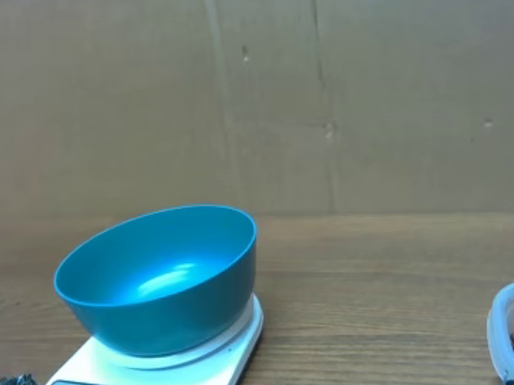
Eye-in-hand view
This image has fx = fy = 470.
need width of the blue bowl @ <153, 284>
13.7 cm
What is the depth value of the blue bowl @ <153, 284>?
45.6 cm or so.
